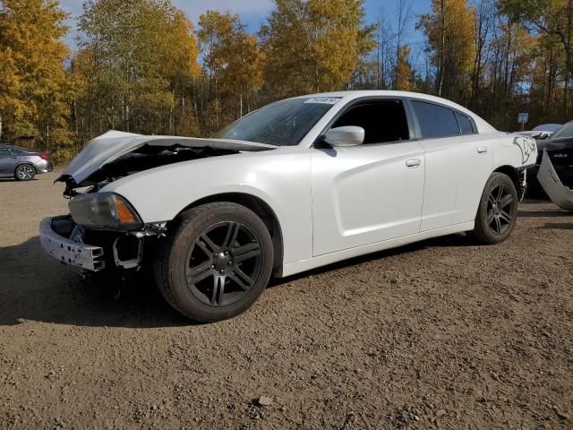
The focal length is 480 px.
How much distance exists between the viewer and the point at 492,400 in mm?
2146

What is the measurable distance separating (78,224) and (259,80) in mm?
34076

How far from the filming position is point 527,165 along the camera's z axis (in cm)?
524

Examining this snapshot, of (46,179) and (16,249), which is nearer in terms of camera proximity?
(16,249)

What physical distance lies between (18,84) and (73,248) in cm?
2296

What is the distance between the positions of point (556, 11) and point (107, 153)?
37.5 m

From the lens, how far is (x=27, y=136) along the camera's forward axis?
25.8m

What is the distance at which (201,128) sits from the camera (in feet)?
138

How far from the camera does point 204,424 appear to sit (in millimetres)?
2035

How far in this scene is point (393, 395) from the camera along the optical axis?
2.21 m

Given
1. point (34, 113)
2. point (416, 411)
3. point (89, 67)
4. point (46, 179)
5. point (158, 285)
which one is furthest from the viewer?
point (89, 67)

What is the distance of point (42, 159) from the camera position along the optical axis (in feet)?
58.4

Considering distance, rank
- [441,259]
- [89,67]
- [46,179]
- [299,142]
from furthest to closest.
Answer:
1. [89,67]
2. [46,179]
3. [441,259]
4. [299,142]

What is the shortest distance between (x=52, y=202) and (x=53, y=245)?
7189 mm

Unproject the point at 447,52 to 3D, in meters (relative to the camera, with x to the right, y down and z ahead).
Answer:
(13.71, -13.86, 40.56)

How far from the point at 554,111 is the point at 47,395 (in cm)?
4428

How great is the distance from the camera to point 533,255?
4566 millimetres

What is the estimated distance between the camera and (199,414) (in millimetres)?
2105

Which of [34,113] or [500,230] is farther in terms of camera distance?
[34,113]

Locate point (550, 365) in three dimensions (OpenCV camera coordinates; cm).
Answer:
(136, 78, 245)

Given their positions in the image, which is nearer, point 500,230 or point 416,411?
point 416,411

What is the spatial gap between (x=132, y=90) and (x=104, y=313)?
28.0 m

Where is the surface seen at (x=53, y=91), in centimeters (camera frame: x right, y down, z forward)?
(-1196, -631, 2439)
